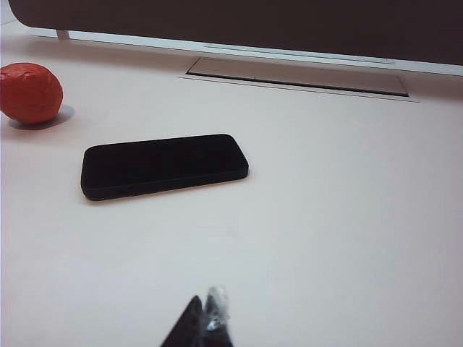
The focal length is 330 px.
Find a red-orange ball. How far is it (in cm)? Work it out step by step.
Location: (31, 90)
Edge pixels: (31, 63), (31, 123)
Span in pixels = 123 - 63 = 60 px
True span ~ 7.0 cm
Distance = focal length * true span / span in pixels = 330 * 7.0 / 60 = 38.5 cm
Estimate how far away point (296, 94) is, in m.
0.523
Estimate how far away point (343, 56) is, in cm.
66.0
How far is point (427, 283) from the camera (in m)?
0.246
